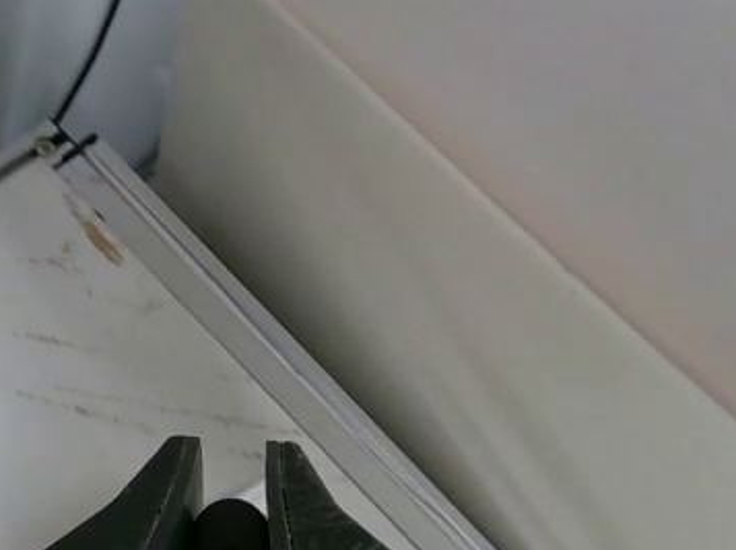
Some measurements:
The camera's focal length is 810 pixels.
Q: I need the actual distance from point (118, 87) to point (471, 445), not the on-screen one. [centimetres]
A: Roughly 43.4 cm.
Q: Estimate how far from the lens point (398, 104) is. [centimetres]
A: Roughly 38.0 cm from the viewpoint.
Q: depth of point (118, 87)
[centimetres]
A: 68.4 cm or so.
Q: Point (623, 169) closer than point (159, 464)?
A: No.
Q: Find the real distance, not the image one, between point (159, 464) and point (219, 215). [centimetres]
A: Best guess: 39.5 cm.
Q: quick q: point (671, 184) farther from cam than point (471, 445)?
A: No.
